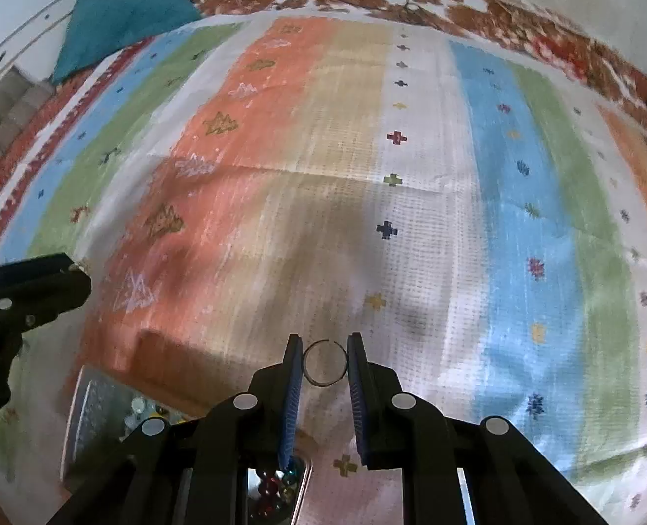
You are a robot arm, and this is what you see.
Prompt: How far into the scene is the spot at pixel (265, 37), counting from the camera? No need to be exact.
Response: 15 in

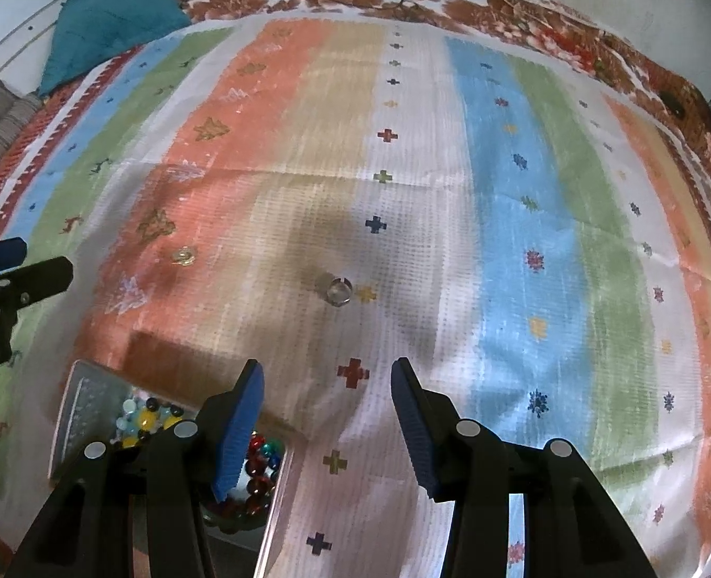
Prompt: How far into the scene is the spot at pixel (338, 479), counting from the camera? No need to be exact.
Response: 7 in

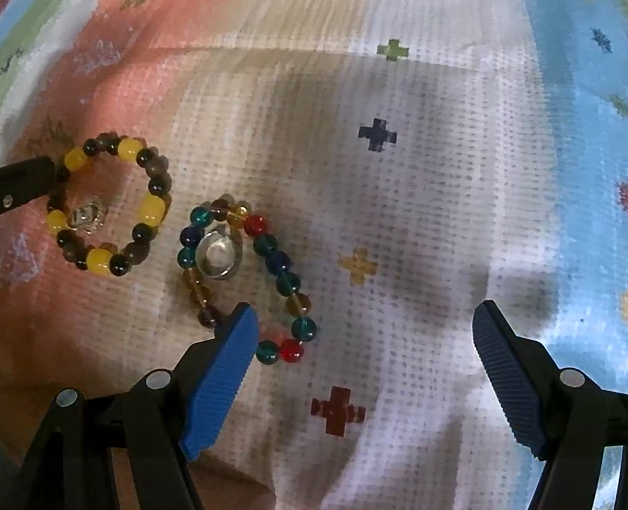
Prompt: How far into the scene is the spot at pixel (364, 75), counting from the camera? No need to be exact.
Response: 6 in

